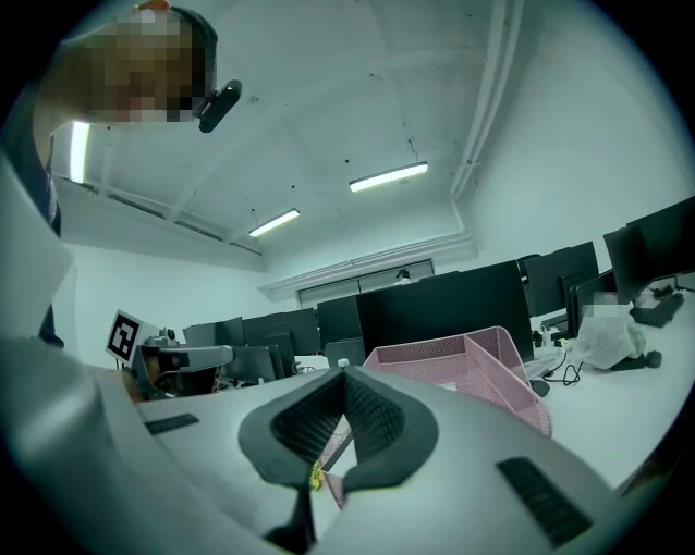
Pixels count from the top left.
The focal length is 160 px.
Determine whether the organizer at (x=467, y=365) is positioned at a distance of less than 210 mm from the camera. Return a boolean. False
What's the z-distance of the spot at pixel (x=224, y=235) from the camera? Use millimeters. 3386 mm.
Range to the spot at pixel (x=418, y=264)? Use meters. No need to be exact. 3.47 m.
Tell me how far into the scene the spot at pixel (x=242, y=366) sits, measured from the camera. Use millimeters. 912 mm.
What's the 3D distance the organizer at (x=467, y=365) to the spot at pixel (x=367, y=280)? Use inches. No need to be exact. 141 in.
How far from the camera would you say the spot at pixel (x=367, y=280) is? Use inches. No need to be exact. 152 in.
